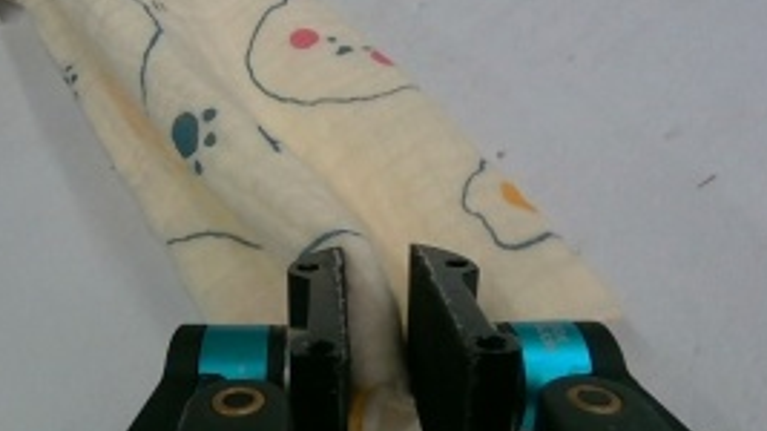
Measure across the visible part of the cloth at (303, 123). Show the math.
Real span ≈ 7.4 cm
Edges: (168, 241), (383, 55)
Span in pixels = sqrt((383 - 168)^2 + (241 - 55)^2) = 284 px
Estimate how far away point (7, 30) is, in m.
0.252
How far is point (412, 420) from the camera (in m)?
0.098
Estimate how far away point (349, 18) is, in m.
0.194
